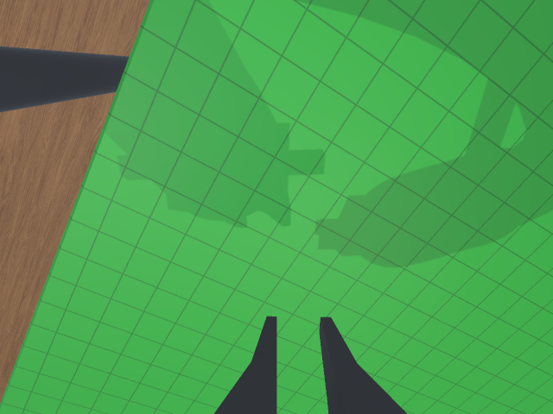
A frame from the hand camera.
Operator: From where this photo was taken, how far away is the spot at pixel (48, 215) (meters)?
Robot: 1.155
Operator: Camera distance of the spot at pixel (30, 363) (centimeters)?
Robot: 20.7
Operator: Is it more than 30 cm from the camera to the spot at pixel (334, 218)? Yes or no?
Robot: no
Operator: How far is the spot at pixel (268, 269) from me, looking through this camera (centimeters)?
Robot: 18.6
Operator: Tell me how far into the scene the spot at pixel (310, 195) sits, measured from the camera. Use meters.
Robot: 0.168
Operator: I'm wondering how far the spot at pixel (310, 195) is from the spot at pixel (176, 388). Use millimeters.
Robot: 172
